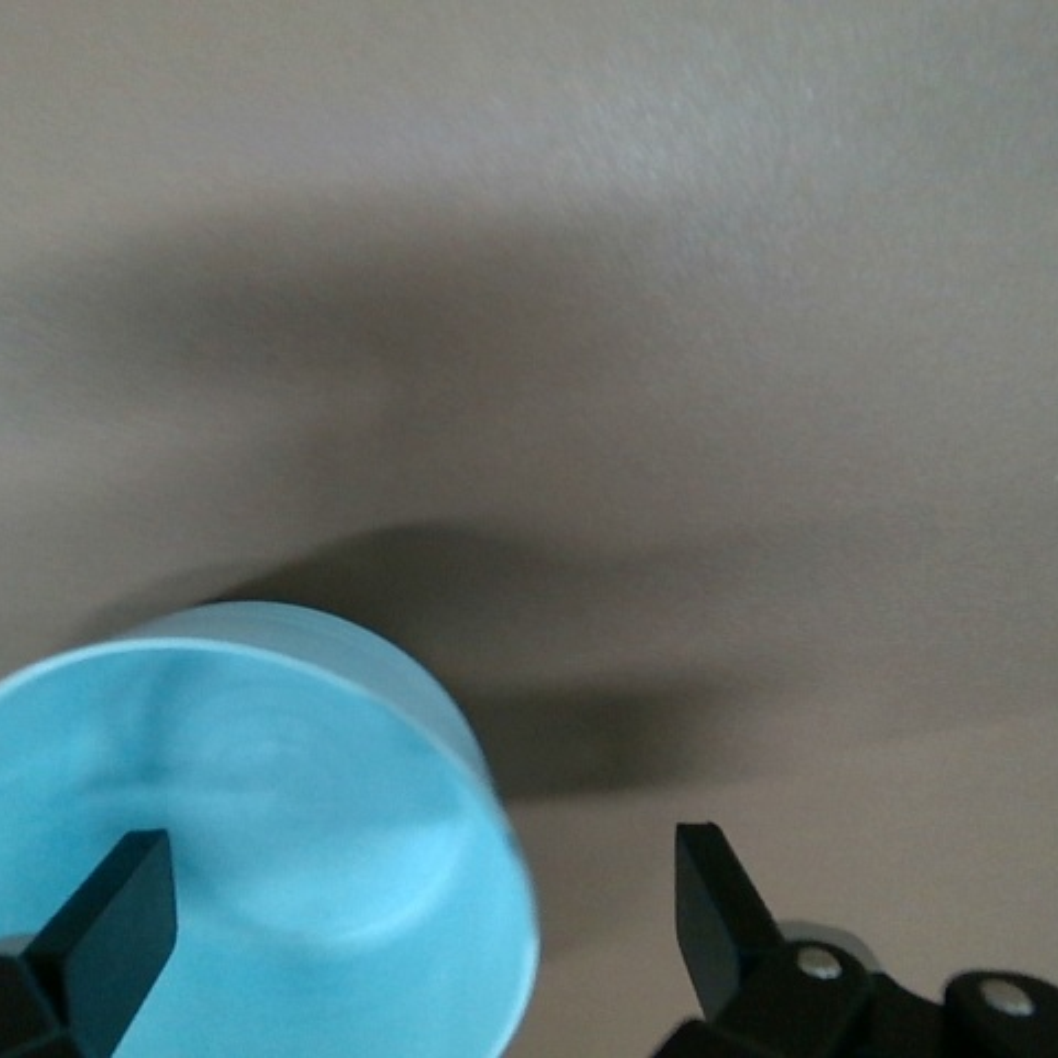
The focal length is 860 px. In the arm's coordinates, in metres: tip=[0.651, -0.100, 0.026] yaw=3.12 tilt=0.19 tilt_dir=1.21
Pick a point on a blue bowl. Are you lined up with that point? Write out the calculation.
Blue bowl: at (355, 902)
Going straight down, the gripper lands at: (441, 756)
Error right in the picture ≈ -0.022 m
Error up in the picture ≈ -0.040 m
Picture right, in the arm's axes = (cos(yaw), sin(yaw)) = (cos(3.12), sin(3.12)) = (-1.000, 0.022)
Picture up, in the arm's axes = (-sin(yaw), cos(yaw)) = (-0.022, -1.000)
Move = error right × picture right + error up × picture up = -0.022 × (-1.000, 0.022) + (-0.040) × (-0.022, -1.000) = (0.023, 0.040) m
Goal = tip + move = (0.651, -0.100) + (0.023, 0.040) = (0.674, -0.060) m
Distance to move = √(0.023² + 0.040²) = 0.046 m
Lined up (within 0.02 m)? 0.046 ≥ 0.02, so no
